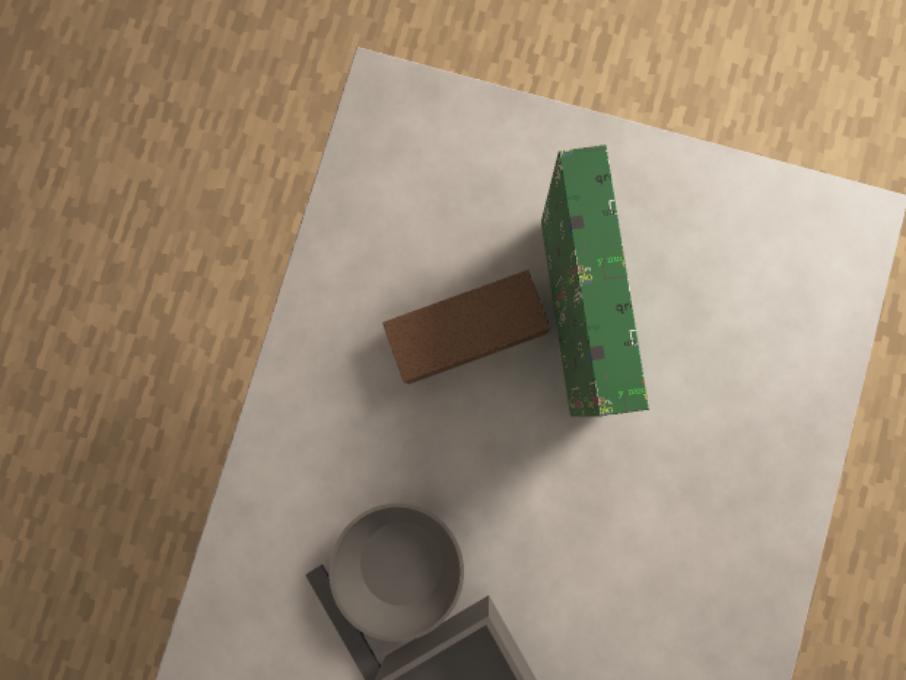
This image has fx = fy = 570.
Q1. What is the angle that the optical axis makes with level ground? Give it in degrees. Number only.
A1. 81

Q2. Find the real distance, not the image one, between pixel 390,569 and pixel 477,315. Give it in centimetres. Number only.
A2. 28.5

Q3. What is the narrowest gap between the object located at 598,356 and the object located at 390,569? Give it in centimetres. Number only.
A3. 17.1

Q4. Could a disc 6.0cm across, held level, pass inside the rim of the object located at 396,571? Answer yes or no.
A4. Yes

